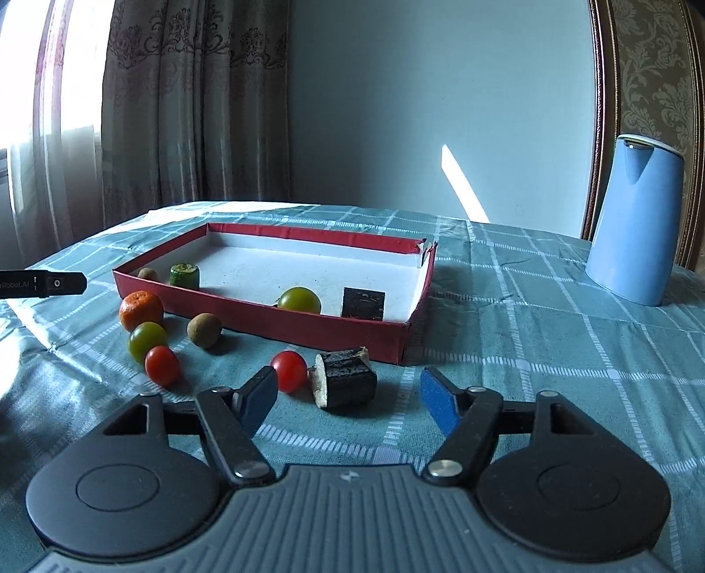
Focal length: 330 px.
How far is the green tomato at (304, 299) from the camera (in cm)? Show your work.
Physical size ~ 3.3 cm
Edges: (280, 296), (320, 302)
Size in the image = sqrt((320 - 280)**2 + (302 - 296)**2) = 40 px
Depth = focal length * physical size / size in the image = 330 * 3.3 / 40 = 27.2 cm
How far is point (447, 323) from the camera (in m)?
0.28
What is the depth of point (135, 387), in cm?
18.9
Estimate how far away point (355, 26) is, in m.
0.97
